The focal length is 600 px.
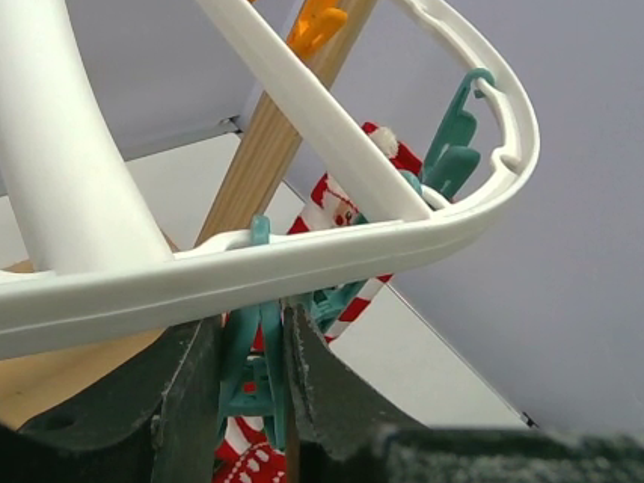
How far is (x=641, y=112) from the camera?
0.673 meters

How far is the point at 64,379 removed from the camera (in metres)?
0.547

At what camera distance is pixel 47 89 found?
0.136 meters

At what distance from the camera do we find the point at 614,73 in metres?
0.676

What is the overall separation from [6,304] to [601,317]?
788 millimetres

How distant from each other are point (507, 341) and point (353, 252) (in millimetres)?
762

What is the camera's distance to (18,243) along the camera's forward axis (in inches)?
24.55

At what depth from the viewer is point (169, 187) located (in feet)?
2.620

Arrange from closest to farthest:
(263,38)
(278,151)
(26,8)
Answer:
(26,8), (263,38), (278,151)

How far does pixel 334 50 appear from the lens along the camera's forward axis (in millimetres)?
434

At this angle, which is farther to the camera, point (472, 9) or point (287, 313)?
point (472, 9)

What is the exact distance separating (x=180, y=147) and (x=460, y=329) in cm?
49.4

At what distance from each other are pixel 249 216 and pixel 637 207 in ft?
1.515

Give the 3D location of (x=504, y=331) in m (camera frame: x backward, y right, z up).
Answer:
(-0.850, 0.253, -0.125)

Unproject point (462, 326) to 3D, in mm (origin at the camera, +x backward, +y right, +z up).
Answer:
(-886, 203, -125)

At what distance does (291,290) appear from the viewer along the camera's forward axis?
13.8cm

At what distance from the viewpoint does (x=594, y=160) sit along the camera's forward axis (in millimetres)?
715

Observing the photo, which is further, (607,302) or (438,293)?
(438,293)

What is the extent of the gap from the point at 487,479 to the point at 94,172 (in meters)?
0.116

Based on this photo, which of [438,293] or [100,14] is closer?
[100,14]

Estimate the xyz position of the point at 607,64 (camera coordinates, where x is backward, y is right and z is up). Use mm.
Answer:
(-676, 312, 195)

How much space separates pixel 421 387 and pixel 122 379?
0.729m

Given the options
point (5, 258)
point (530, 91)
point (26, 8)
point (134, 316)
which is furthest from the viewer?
point (530, 91)
